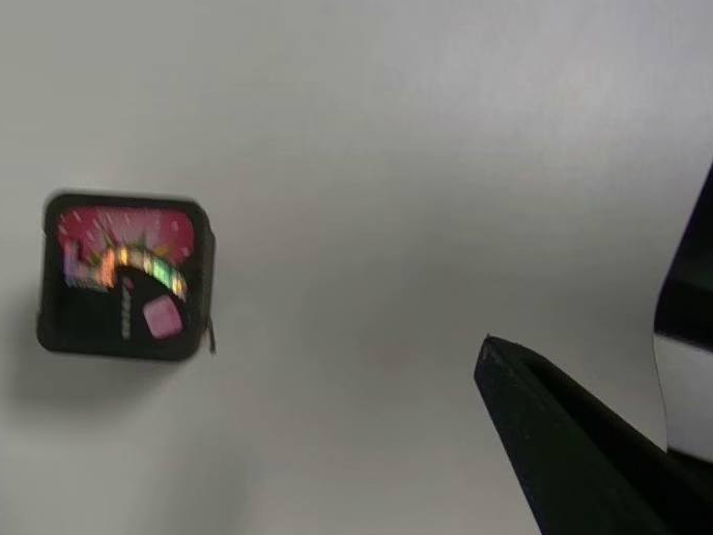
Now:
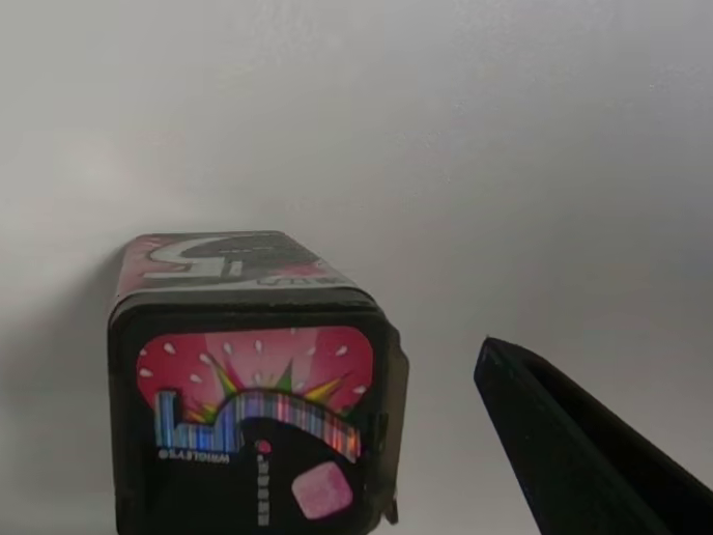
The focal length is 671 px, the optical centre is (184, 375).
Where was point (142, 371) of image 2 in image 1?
[60, 228]
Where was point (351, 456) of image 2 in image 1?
[181, 295]
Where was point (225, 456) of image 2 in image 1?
[105, 288]
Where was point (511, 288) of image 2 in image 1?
[372, 299]
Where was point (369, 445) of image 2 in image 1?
[192, 290]
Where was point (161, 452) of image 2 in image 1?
[67, 279]
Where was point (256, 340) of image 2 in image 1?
[125, 214]
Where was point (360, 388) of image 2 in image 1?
[186, 251]
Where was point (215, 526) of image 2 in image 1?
[95, 334]
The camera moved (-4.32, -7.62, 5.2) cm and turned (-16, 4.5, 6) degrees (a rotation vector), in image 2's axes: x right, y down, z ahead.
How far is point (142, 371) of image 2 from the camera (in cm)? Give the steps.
In image 1: (60, 228)
Lens distortion: small
Corrected for the turn = (60, 228) rotated by (16, -4.5, -6) degrees = (-40, 27)
Shift in y = 27 − 371 = -344 px
Pixels from centre = 27 − 375 = -348 px
Depth = (focal length × move down − pixels from centre × move ahead) / shift = (671 × (-7.62) − (-348) × 5.2) / (-344) = (-5113.02 − (-1809.6)) / (-344) = -3303.42 / (-344) = 9.6 cm
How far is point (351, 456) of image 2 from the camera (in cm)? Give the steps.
In image 1: (181, 295)
Lens distortion: small
Corrected for the turn = (181, 295) rotated by (16, -4.5, -6) degrees = (106, 96)
Shift in y = 96 − 456 = -360 px
Pixels from centre = 96 − 375 = -279 px
Depth = (focal length × move down − pixels from centre × move ahead) / shift = (671 × (-7.62) − (-279) × 5.2) / (-360) = (-5113.02 − (-1450.8)) / (-360) = -3662.22 / (-360) = 10.2 cm
